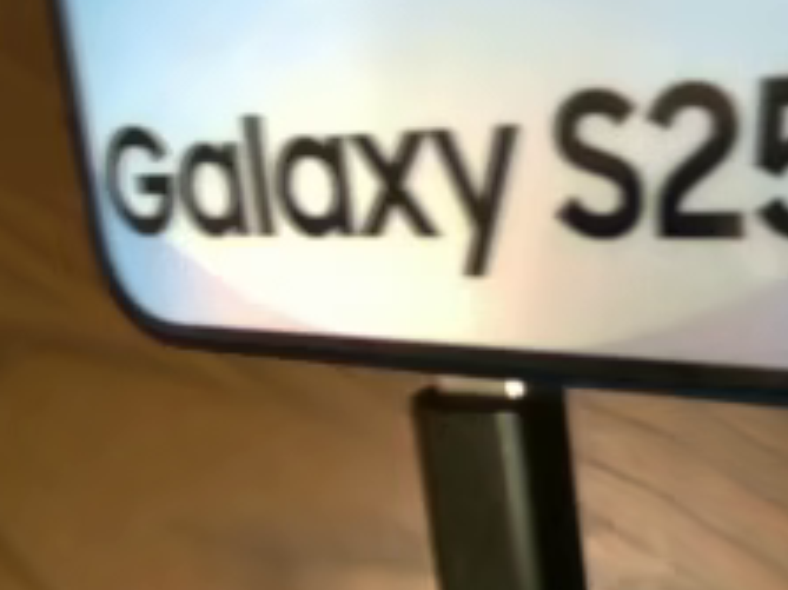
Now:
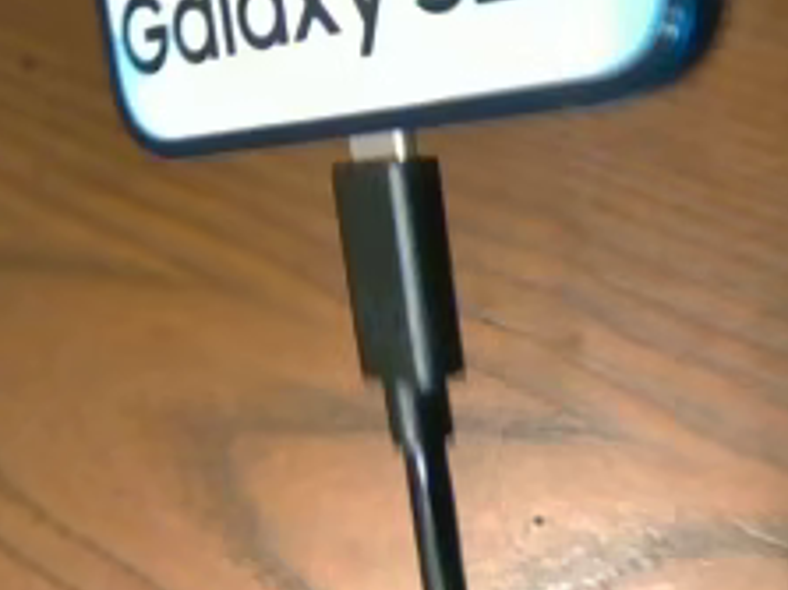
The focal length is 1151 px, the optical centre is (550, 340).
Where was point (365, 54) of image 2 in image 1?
moved
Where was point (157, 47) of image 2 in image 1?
moved
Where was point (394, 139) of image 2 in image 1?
moved
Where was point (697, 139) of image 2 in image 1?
out of view
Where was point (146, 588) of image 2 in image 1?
out of view
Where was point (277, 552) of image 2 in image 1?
out of view
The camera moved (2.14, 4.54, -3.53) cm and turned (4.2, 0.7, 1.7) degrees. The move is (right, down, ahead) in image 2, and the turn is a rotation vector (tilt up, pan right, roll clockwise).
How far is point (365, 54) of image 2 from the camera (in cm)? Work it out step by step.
In image 1: it moved, so can't triangulate
Depth ≈ 10.4 cm
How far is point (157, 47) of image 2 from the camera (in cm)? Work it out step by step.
In image 1: it moved, so can't triangulate
Depth ≈ 11.8 cm
